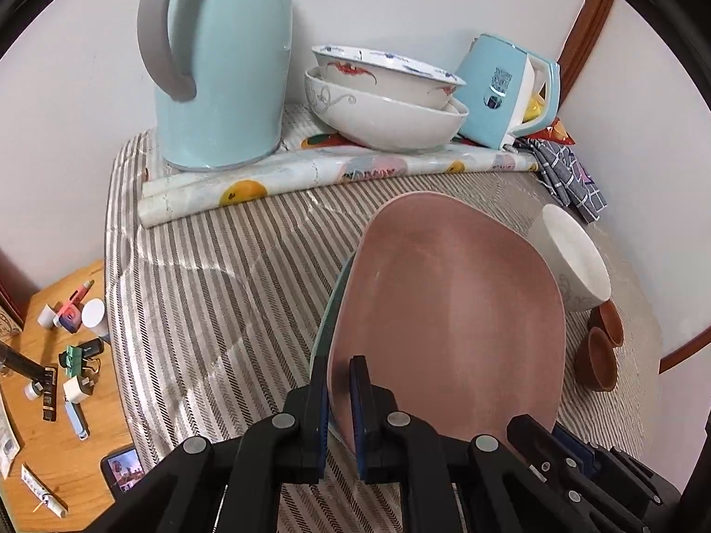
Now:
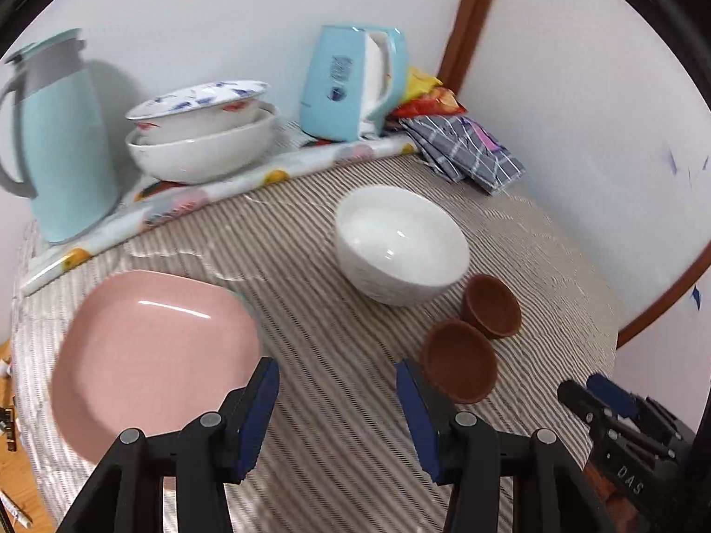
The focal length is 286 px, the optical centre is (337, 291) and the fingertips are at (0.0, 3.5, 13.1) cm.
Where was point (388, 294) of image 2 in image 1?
[573, 299]
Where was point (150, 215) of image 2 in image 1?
[351, 168]
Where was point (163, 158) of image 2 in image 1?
[375, 112]
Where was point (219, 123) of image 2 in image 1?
[430, 99]
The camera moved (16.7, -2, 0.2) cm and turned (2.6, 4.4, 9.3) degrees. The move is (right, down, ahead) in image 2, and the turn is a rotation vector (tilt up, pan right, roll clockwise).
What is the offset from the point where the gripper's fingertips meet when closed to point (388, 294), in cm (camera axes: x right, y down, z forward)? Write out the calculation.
Same point in image 1: (573, 299)
Lens distortion: too large to triangulate
Estimated depth ≈ 21.3 cm
Right of the camera = (x - centre x) * depth / focal length = (388 - 337) * 21.3 / 286 = 3.8 cm
Down from the camera = (y - centre y) * depth / focal length = (294 - 291) * 21.3 / 286 = 0.2 cm
From the fingertips = (right, down, depth) - fingertips = (3.8, 0.2, 21.3) - (0.0, 3.5, 13.1) = (3.8, -3.3, 8.2) cm
Between the fingers? no
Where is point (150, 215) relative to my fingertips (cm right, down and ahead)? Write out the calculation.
Same point in image 1: (351, 168)
Lens distortion: too large to triangulate
Estimated depth ≈ 23.9 cm
Right of the camera ≈ -19.1 cm
Down from the camera ≈ -7.8 cm
From the fingertips = (right, down, depth) - fingertips = (-19.1, -7.8, 23.9) - (0.0, 3.5, 13.1) = (-19.1, -11.3, 10.8) cm
Between the fingers? no
